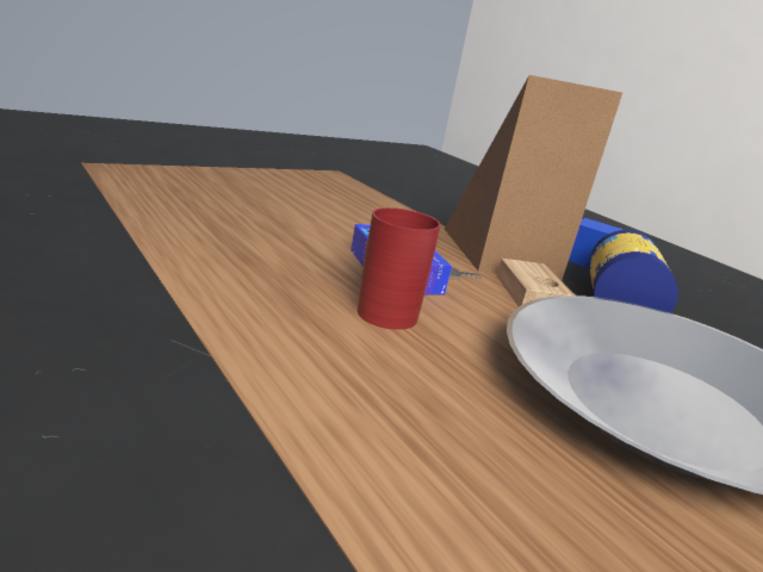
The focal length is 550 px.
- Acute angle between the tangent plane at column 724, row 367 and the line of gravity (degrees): 59
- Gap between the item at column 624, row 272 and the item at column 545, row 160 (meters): 0.016
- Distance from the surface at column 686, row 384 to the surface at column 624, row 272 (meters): 0.089
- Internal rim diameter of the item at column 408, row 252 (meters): 0.038
